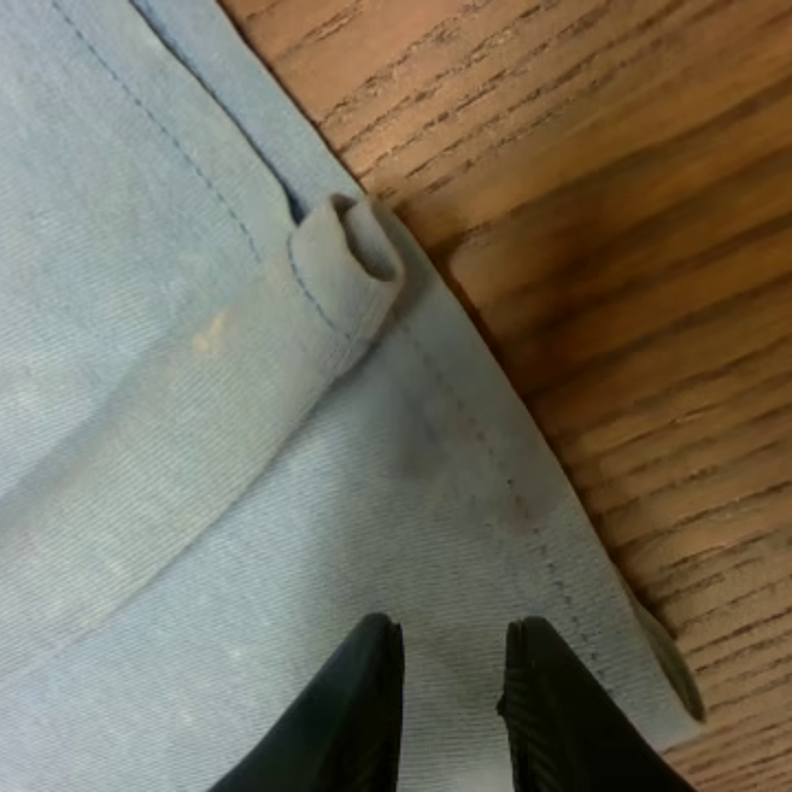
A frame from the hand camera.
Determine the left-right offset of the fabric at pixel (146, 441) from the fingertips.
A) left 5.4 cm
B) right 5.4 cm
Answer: A)
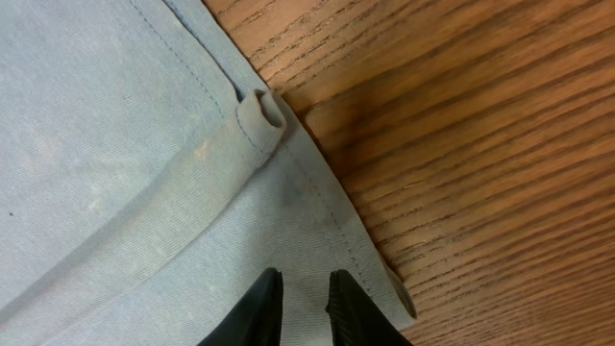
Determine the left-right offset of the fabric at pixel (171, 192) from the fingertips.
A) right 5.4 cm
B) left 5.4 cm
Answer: B)
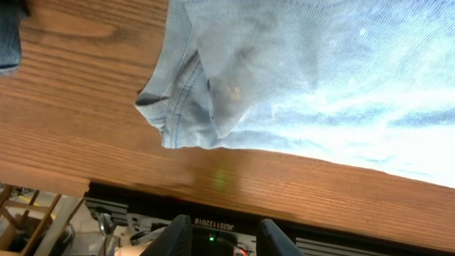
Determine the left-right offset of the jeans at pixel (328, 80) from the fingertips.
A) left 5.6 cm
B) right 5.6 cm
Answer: B)
